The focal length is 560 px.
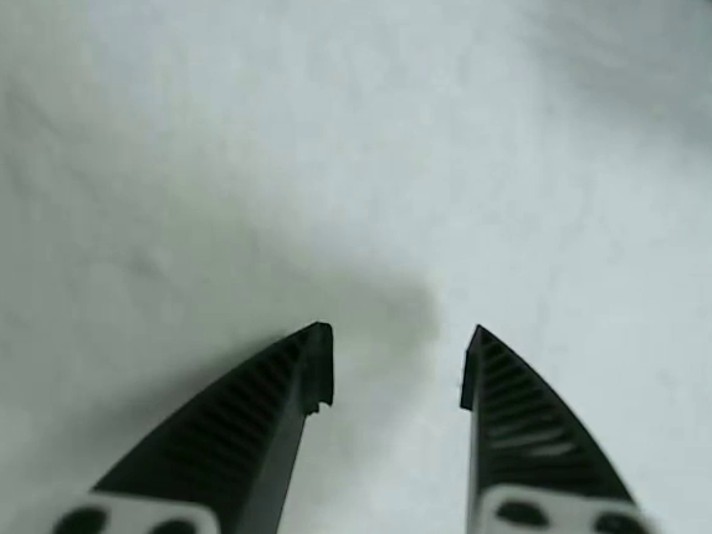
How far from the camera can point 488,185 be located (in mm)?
138

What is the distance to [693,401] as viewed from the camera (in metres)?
0.153

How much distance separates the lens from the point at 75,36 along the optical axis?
11.8 cm

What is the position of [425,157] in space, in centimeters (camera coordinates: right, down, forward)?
(1.7, -2.7, 13.5)

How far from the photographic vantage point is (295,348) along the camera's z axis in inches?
4.63

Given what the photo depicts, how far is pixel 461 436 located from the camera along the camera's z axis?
138 millimetres

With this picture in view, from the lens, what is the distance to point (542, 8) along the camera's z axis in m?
0.140

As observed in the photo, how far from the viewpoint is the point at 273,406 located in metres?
0.103

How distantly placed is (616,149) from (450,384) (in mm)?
75

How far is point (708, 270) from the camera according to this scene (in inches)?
6.02

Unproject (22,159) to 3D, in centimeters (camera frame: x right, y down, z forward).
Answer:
(-6.8, -2.2, 11.6)

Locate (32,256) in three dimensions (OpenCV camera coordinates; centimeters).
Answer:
(-6.6, -0.2, 11.7)

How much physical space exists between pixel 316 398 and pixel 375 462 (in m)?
0.025

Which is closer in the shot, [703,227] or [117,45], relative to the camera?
[117,45]

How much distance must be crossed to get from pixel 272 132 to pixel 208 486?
0.250 feet

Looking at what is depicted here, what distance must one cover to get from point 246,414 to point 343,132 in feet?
0.220

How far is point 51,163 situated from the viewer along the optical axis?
117mm

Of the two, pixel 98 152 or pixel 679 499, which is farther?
pixel 679 499

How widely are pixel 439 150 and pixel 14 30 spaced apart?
0.309 ft
